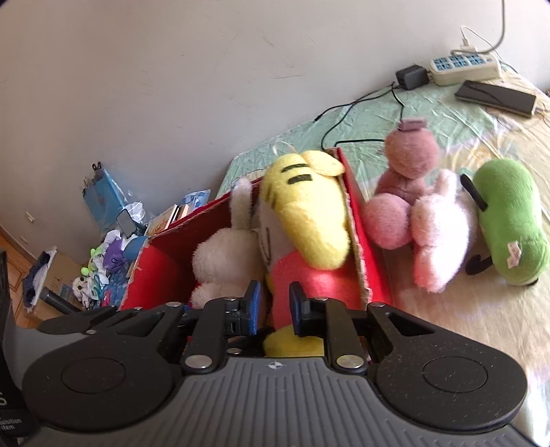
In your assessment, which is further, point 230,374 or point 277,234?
point 277,234

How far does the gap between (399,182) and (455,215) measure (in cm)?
5.9

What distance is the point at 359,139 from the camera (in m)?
0.440

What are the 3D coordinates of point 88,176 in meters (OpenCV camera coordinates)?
(-0.733, -0.186, 0.814)

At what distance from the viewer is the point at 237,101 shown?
1.952 feet

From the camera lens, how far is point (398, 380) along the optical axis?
1.83 inches

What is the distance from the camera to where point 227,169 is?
75.3cm

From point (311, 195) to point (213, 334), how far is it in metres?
0.110

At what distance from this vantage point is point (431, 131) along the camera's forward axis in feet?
1.132

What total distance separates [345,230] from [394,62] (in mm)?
543

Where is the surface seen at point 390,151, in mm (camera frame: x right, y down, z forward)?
(82, -51, 166)

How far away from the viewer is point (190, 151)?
71.7 centimetres

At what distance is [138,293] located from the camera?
0.300 meters

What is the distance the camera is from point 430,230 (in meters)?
0.150

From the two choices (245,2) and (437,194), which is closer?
(437,194)

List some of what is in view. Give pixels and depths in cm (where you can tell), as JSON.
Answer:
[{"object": "pink plush", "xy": [424, 213], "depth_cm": 15.3}, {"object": "green plush", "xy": [508, 224]}]

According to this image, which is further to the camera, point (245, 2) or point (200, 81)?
point (200, 81)

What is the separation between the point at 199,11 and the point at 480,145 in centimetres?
61.1
